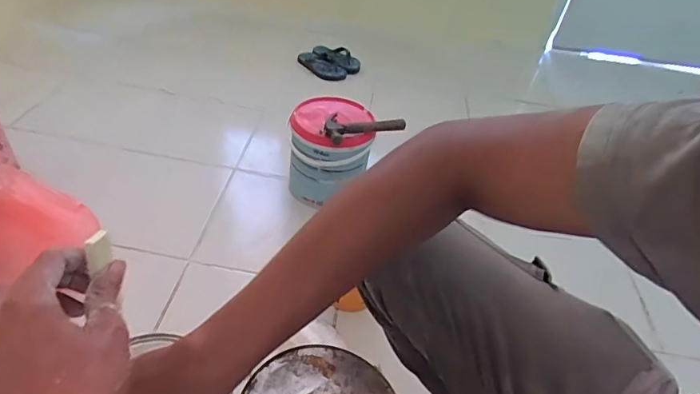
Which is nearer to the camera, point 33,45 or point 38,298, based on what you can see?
point 38,298

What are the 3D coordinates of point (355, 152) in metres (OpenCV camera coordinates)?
(0.010, -0.091, 0.938)

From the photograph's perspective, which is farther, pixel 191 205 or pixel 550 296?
pixel 191 205

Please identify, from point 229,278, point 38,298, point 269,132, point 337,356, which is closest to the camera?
point 38,298

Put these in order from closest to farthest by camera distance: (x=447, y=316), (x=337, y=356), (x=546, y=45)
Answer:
(x=447, y=316)
(x=337, y=356)
(x=546, y=45)

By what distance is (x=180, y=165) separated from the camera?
1115 mm

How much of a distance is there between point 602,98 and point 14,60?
7.142 feet

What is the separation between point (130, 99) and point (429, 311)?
4.595 ft

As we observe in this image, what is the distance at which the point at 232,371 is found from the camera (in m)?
0.346

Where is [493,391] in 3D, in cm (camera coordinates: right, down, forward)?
(13.4, 18.3, 44.7)

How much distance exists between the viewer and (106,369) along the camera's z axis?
0.864 feet

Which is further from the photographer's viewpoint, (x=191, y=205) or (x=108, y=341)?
(x=191, y=205)

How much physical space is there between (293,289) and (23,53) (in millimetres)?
1444

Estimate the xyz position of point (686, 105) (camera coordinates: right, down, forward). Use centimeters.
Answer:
(18.0, -5.0, 26.3)

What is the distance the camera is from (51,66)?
136.5cm

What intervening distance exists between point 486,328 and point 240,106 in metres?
1.331

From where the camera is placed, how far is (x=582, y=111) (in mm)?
308

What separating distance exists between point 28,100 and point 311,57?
2.954 feet

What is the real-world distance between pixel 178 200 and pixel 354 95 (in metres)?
0.753

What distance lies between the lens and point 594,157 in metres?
0.276

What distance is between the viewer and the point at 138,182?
113.4 cm

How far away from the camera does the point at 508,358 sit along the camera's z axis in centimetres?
44.5

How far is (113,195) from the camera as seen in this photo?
114.1cm
